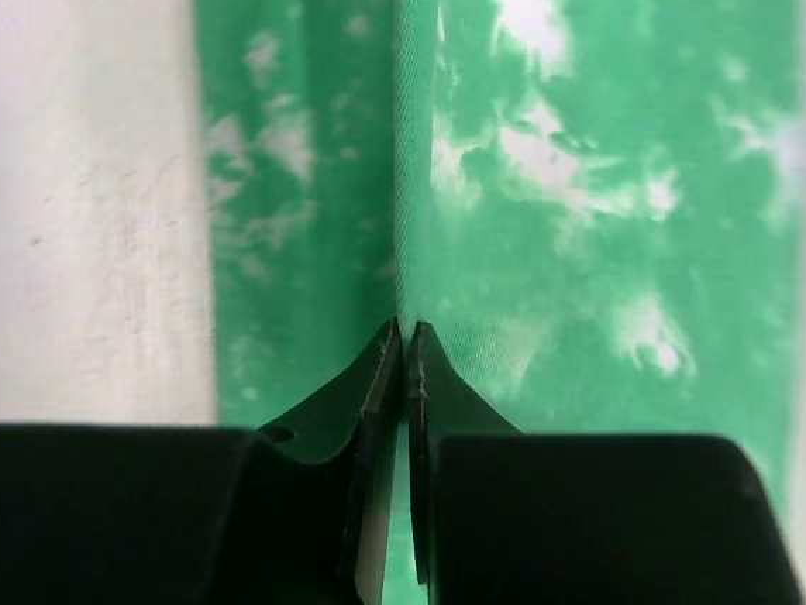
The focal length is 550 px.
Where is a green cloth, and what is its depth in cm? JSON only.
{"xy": [519, 138], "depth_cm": 24.1}
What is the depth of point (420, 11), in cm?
22.5
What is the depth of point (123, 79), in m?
0.21
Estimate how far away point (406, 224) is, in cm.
23.6
